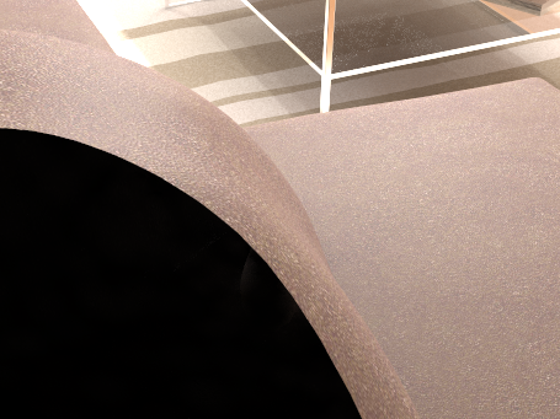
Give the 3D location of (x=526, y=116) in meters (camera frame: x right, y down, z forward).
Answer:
(0.37, -0.14, 1.74)

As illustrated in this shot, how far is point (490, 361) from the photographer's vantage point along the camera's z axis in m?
1.20

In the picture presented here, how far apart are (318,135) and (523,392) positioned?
604mm

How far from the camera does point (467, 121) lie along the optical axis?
1701mm

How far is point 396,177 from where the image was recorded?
1.52 metres

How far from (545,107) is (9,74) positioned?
1.03 metres

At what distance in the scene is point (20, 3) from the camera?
2.05 m

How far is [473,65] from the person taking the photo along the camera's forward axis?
10.2 ft

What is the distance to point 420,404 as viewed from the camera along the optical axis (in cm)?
114

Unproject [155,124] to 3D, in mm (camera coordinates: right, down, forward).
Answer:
(-112, -77, 987)

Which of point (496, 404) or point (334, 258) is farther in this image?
point (334, 258)

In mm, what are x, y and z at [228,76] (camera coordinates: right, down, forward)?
(-145, -366, 3043)

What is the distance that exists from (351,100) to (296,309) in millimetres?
1731

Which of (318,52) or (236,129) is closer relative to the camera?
(236,129)

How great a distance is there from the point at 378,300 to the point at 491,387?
0.17 metres

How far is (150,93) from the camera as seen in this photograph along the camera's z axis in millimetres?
1062

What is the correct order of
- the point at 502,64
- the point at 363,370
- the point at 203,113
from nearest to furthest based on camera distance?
the point at 363,370 < the point at 203,113 < the point at 502,64

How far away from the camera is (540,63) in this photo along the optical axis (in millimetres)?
3127

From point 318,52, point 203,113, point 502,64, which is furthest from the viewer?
point 502,64

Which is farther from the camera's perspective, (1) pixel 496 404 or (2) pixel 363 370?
(1) pixel 496 404

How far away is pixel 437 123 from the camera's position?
169 centimetres

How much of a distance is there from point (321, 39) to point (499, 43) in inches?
16.0

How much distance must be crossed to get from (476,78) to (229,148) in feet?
6.83
